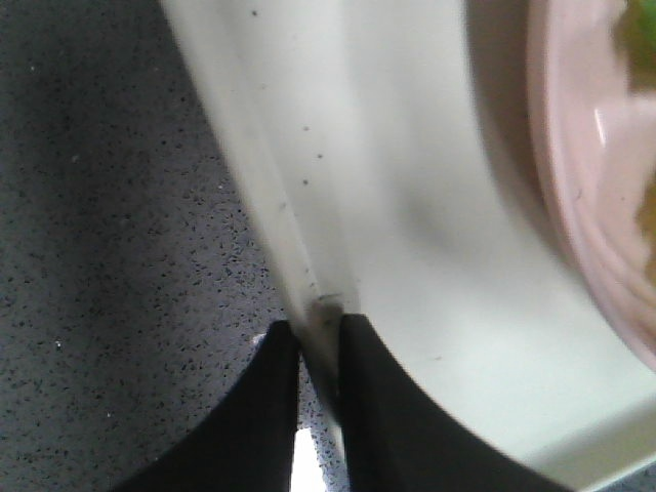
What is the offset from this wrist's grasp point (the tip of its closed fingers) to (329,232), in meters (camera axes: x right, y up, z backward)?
(0.003, 0.028, -0.017)

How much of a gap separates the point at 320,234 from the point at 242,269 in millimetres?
135

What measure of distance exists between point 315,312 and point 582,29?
0.092 m

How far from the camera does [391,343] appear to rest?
146mm

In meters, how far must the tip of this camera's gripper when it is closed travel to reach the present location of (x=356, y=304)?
0.025

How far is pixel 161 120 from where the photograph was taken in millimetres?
256

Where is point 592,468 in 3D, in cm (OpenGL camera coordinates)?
(8.4, -7.5, -15.5)

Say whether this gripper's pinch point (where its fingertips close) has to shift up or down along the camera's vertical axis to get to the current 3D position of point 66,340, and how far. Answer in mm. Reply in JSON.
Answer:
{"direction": "down", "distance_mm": 27}

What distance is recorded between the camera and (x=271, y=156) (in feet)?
0.418

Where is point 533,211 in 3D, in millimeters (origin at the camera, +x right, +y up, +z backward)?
(59, 4, -139)

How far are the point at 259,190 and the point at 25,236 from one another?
175mm

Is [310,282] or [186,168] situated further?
[186,168]

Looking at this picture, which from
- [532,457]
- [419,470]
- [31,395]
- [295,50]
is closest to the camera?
[419,470]

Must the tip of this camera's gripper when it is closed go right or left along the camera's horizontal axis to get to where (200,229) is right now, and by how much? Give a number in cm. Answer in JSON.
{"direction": "left", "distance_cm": 6.0}

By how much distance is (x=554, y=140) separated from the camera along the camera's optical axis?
124 mm

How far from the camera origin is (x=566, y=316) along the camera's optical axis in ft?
0.491

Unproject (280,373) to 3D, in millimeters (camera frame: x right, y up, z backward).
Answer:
(-6, -27, -91)

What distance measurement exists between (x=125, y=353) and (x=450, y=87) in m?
0.208

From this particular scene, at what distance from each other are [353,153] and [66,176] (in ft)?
0.586

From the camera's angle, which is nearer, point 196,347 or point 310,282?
point 310,282

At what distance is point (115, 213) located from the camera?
256 millimetres

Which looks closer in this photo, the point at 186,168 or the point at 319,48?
the point at 319,48

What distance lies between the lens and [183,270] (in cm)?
26.0

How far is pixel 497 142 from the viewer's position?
0.132m

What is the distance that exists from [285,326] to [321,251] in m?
0.030

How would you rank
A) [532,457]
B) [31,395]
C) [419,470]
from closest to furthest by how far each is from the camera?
[419,470], [532,457], [31,395]

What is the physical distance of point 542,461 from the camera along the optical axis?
159 millimetres
